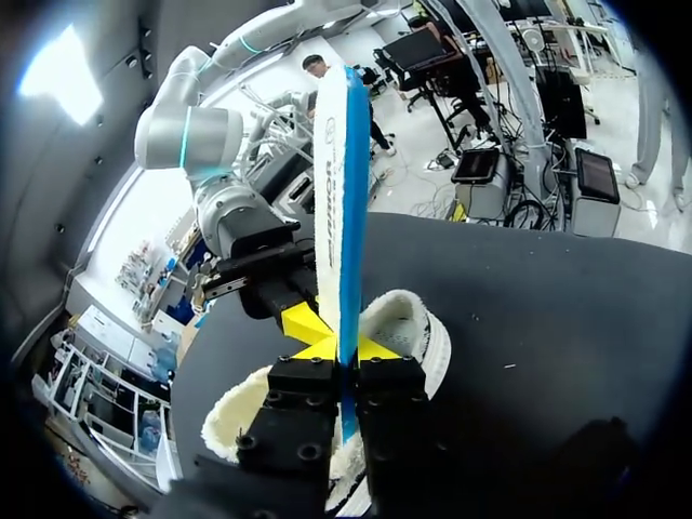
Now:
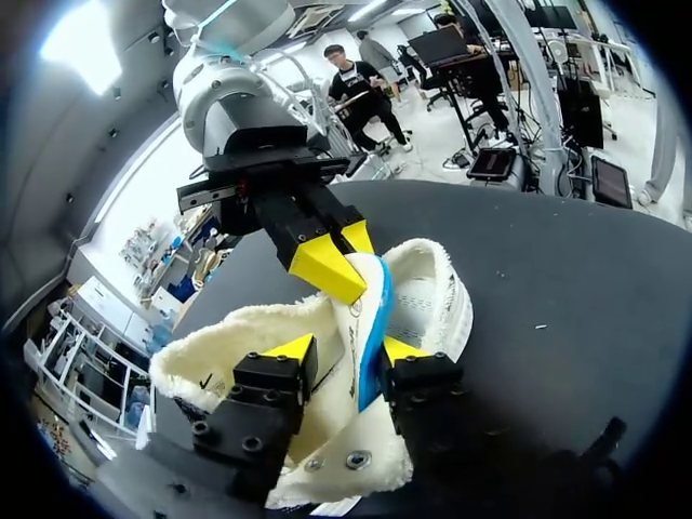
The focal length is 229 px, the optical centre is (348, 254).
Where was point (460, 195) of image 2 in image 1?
[441, 232]
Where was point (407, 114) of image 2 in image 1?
[388, 115]
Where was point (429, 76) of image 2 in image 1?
[407, 77]
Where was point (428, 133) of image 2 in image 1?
[411, 135]
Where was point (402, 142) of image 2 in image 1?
[385, 146]
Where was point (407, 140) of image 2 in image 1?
[390, 144]
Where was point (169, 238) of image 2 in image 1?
[163, 261]
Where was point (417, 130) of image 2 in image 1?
[400, 132]
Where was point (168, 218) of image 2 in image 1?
[160, 243]
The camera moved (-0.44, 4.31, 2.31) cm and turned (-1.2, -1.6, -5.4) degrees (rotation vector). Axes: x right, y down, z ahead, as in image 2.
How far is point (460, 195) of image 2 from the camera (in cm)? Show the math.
In image 1: (441, 232)
Lens distortion: too large to triangulate
Estimated depth ≈ 21.8 cm
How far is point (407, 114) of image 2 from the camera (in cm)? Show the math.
In image 1: (388, 115)
Lens distortion: too large to triangulate
Estimated depth ≈ 310.8 cm
